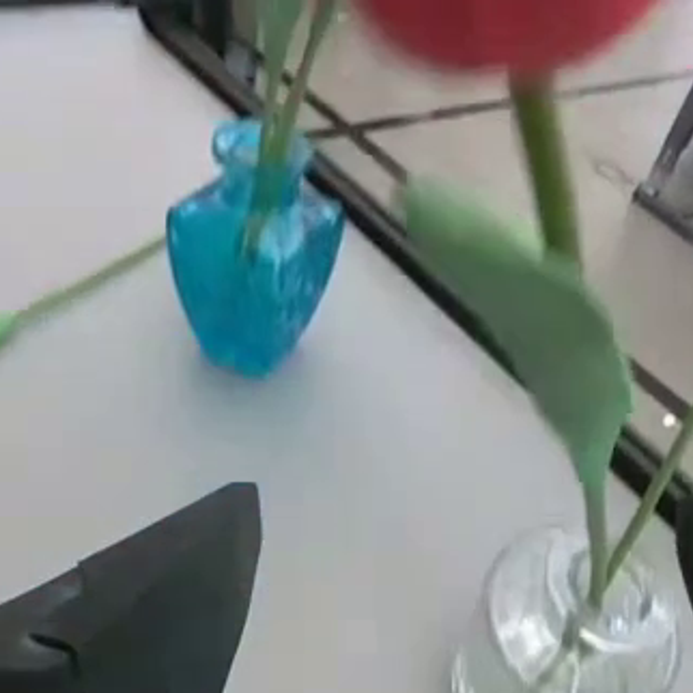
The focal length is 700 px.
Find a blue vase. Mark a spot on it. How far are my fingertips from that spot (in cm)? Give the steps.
Where the fingertips would meet: pixel (478, 510), depth ≈ 10.9 cm
Blue vase: pixel (250, 283), depth ≈ 32.5 cm
Forward = object depth − fingertip depth = 32.5 − 10.9 = 21.6 cm
Right of the fingertips ≈ -8.5 cm
Down from the fingertips ≈ -6.9 cm
Straight-line distance = √(forward² + right² + down²) = √(21.6² + (-8.5)² + (-6.9)²) = 24.2 cm
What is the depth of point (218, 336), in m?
0.365
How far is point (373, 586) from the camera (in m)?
0.315
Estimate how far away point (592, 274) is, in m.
2.030
